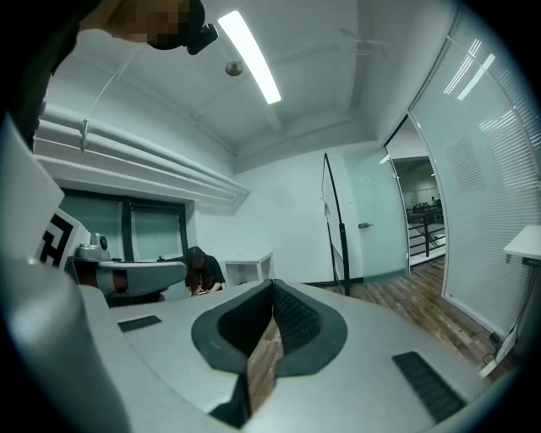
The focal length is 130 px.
(1) Is pixel (259,115) at less than 13 ft from the camera? (yes/no)
Solution: Yes.
(2) how far away is pixel (258,255) from the camera in this shot
I need it in feet.
Solution: Around 7.3 ft.
(3) Is pixel (385,234) nearer the camera than pixel (252,128) is? (yes/no)
Solution: Yes.
(4) How far does pixel (294,251) lie from the point of view of this shot (feet)?
Solution: Close to 7.6 ft.
(5) What's the z-distance of pixel (235,248) from the camera (feet)?
Solution: 8.8 ft, roughly.
(6) Give me the range from the camera to pixel (266,146). I need it in feet.
Solution: I'd estimate 8.7 ft.
